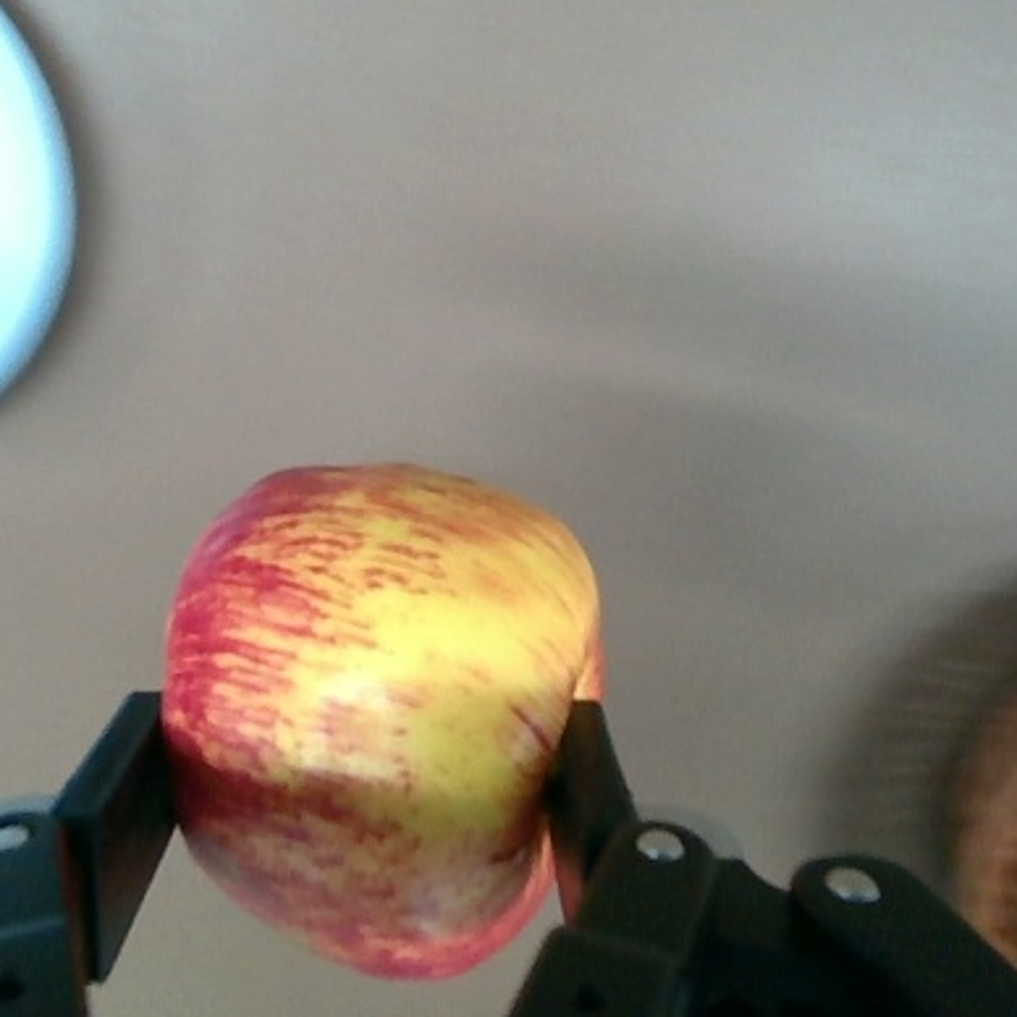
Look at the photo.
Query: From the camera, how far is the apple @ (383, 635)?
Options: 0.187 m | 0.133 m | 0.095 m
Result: 0.133 m
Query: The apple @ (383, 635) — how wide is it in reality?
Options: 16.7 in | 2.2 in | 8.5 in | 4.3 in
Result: 2.2 in
